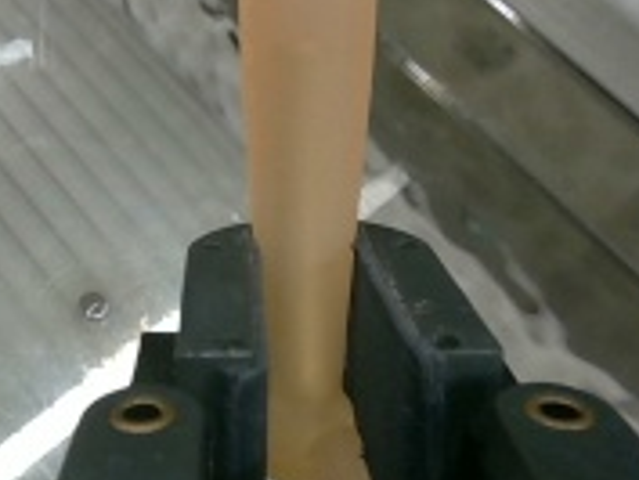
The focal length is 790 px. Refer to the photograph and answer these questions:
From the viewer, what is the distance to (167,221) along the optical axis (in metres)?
0.234

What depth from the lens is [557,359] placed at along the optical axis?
0.667 ft

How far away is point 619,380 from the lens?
191mm

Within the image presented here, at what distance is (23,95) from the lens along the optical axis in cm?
24.2

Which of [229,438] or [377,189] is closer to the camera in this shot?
[229,438]

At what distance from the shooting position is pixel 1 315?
204 millimetres

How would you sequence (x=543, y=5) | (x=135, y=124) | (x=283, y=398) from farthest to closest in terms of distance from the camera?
(x=543, y=5) → (x=135, y=124) → (x=283, y=398)

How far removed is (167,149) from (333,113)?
0.163 m

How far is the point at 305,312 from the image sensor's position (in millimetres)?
92

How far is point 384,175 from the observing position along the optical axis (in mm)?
214

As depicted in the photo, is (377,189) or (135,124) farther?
(135,124)

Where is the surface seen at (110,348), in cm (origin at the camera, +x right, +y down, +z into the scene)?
(-5.7, 3.0, 21.0)

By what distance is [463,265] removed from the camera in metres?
0.210

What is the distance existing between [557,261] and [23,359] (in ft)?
0.446

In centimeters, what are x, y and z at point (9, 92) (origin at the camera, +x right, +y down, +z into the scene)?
(-9.9, -4.7, 24.0)

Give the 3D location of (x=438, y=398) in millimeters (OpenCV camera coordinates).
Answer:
(11, 15, 73)

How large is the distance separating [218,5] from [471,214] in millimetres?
99

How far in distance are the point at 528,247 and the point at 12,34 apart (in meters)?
0.178

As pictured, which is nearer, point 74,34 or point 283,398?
point 283,398

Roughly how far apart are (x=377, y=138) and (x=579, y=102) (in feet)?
0.168

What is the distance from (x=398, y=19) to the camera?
0.742 ft

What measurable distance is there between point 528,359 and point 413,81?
0.079m

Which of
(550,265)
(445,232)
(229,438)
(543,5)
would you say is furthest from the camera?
(543,5)
